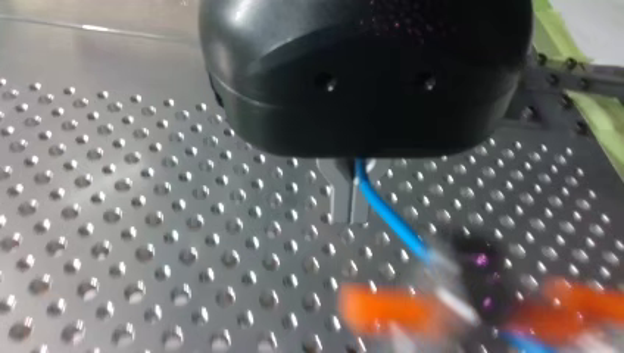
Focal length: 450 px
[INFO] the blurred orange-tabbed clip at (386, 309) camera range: 0.218 m
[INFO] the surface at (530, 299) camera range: 0.236 m
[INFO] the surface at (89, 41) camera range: 0.313 m
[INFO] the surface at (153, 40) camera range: 0.326 m
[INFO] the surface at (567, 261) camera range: 0.257 m
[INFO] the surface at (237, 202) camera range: 0.245 m
